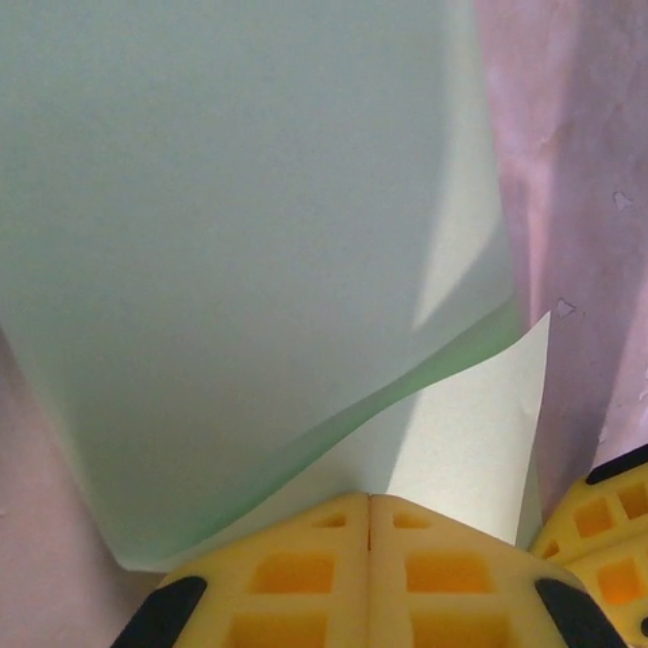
Relative move from jaws to the paper at <222, 209>?
(A) right 0.021m / down 0.054m / forward 0.005m
(B) left 0.021m / up 0.054m / forward 0.005m
(C) left 0.021m / down 0.054m / forward 0.005m
(D) right 0.021m / up 0.054m / forward 0.005m
Answer: B
